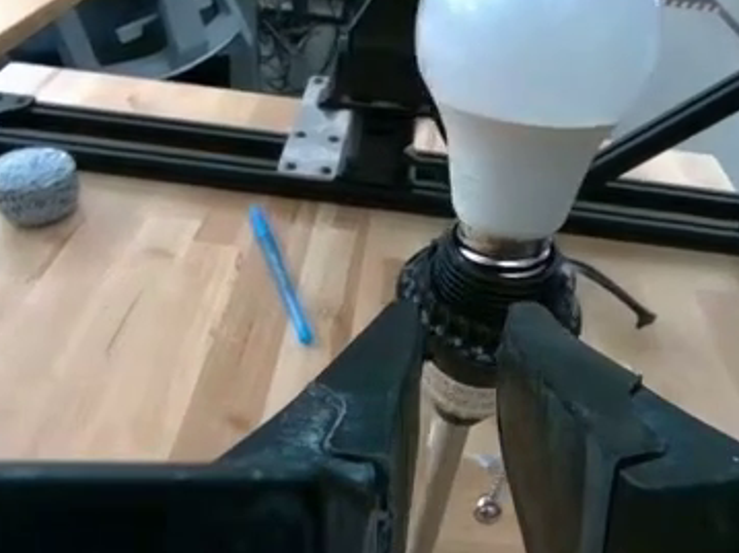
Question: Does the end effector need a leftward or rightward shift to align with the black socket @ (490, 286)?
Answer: Right

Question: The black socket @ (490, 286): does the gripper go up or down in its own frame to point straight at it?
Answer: Down

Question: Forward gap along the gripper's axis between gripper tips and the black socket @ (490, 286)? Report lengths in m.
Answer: 0.059 m

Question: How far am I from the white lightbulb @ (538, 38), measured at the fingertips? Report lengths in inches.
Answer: 2.6 in

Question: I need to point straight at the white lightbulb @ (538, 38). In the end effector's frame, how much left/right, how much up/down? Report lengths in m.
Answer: Right 0.018 m, up 0.043 m

